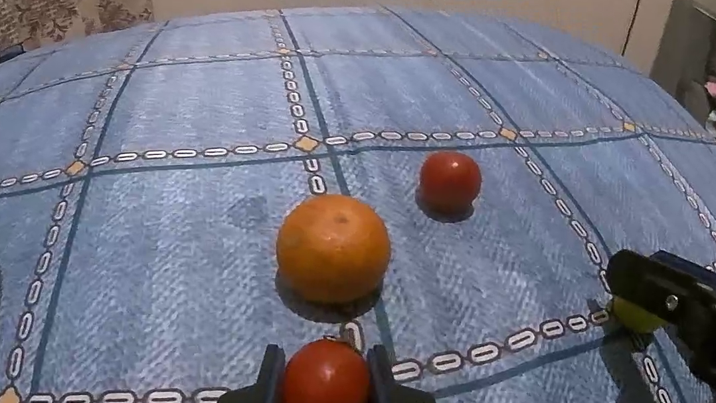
Query: Give me the width of the orange fruit seen at column 332, row 245, please. (in centimetres) Number only.
Result: 3.8
